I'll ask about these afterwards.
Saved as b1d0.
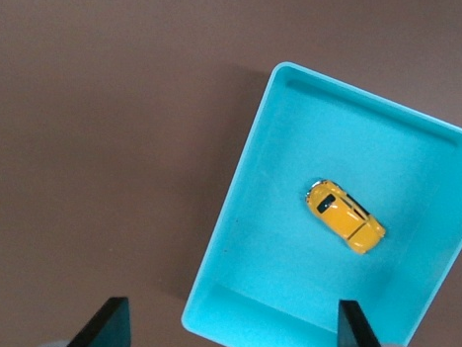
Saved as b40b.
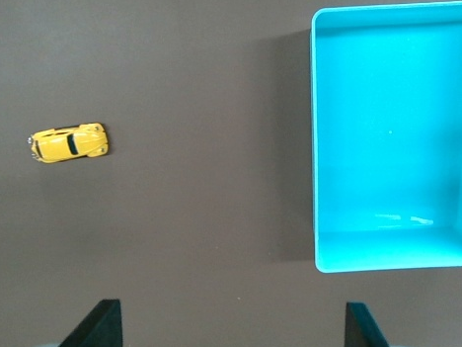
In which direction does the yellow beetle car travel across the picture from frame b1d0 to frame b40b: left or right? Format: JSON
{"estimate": "left"}
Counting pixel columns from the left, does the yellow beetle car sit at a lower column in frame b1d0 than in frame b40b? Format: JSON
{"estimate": "no"}
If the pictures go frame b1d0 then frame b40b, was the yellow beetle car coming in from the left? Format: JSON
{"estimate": "no"}
